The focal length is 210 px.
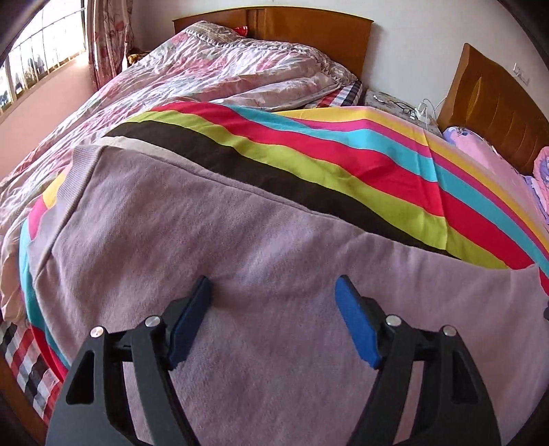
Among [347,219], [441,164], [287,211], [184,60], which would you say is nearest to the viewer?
[287,211]

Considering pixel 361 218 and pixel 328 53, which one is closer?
pixel 361 218

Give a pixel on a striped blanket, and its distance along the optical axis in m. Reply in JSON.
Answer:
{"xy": [326, 151], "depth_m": 0.224}

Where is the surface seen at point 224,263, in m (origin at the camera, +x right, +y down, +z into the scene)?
(-0.029, 0.022, 0.119)

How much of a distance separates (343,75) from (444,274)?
1227 millimetres

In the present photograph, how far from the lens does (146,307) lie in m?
0.10

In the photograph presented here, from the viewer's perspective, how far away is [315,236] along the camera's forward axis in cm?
13.5

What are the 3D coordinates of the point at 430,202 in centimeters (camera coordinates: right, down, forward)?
(17.8, -2.7, 19.2)

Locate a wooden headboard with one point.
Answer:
(308, 31)

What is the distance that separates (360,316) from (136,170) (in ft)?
0.55

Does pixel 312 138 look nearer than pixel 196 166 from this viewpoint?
No

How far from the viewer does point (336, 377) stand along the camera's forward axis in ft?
0.31

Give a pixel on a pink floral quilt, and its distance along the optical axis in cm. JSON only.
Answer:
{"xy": [205, 69], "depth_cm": 88.5}

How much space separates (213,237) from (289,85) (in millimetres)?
817

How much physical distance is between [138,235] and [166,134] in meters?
0.14

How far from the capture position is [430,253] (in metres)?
0.13

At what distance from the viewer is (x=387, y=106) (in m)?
0.90

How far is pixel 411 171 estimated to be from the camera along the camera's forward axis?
221 mm

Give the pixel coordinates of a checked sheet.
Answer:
(24, 357)

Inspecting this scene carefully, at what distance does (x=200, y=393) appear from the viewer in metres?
0.08

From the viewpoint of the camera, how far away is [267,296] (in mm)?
115
